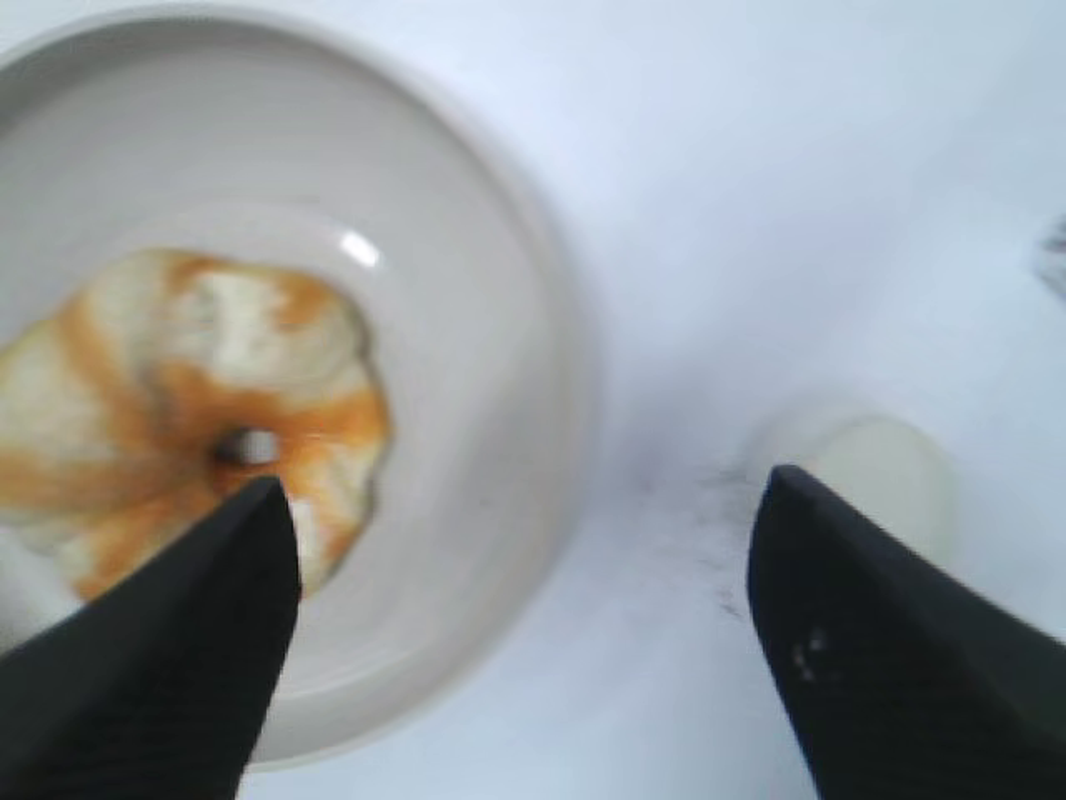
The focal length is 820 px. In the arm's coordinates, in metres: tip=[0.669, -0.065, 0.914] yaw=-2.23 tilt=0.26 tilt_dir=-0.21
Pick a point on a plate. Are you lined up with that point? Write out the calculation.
Plate: at (518, 350)
Going straight down, the gripper lands at: (567, 386)
Error right in the picture ≈ -0.014 m
Error up in the picture ≈ 0.011 m
Picture right, in the arm's axes = (cos(yaw), sin(yaw)) = (cos(-2.23), sin(-2.23)) = (-0.612, -0.790)
Picture up, in the arm's axes = (-sin(yaw), cos(yaw)) = (0.790, -0.612)
Move = error right * picture right + error up * picture up = -0.014 * (-0.612, -0.790) + 0.011 * (0.790, -0.612) = (0.017, 0.004) m
Goal = tip + move = (0.669, -0.065) + (0.017, 0.004) = (0.686, -0.061) m
Length of the move = sqrt(0.017^2 + 0.004^2) = 0.017 m
Lined up (within 0.02 m)? 0.017 < 0.02, so yes
